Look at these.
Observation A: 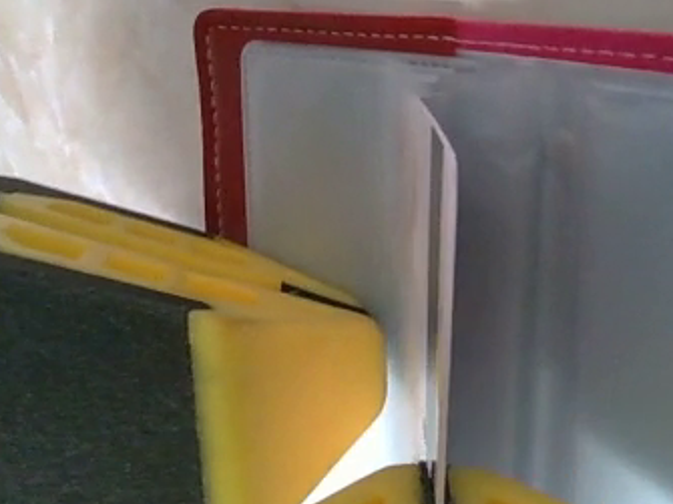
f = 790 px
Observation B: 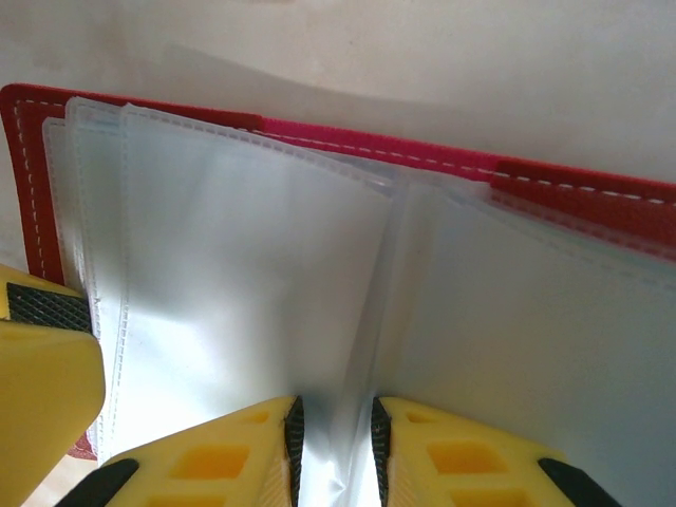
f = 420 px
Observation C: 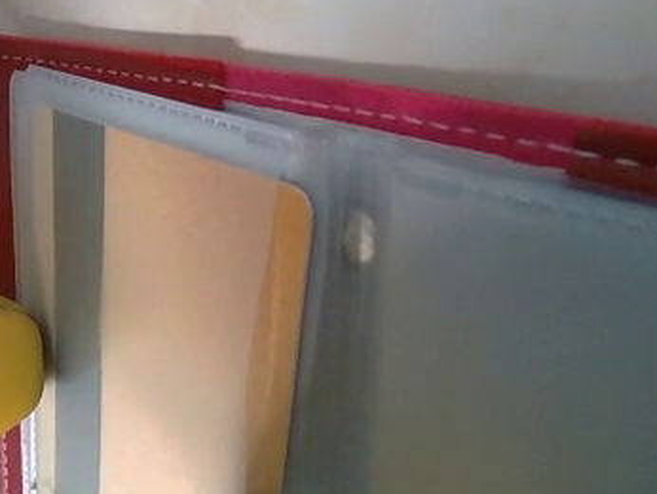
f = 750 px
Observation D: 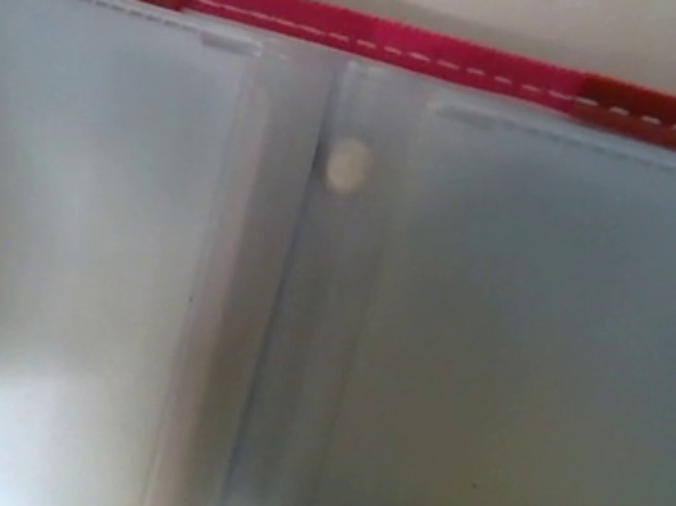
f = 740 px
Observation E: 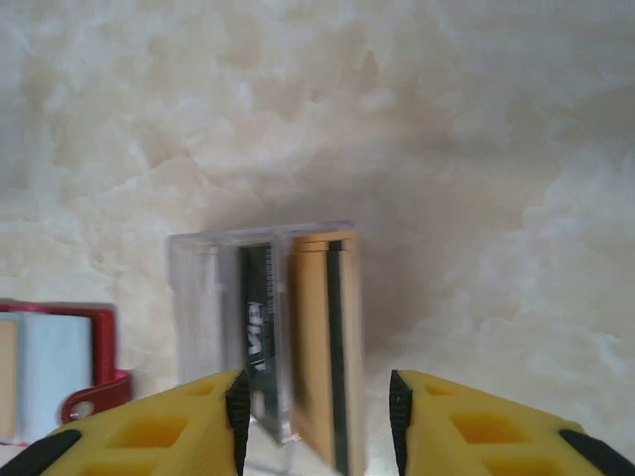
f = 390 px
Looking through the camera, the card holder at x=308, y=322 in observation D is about 8.3 centimeters away.
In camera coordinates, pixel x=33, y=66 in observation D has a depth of 8.6 centimeters.
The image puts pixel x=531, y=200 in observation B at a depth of 6.5 centimeters.
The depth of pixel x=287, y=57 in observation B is 7.4 centimeters.
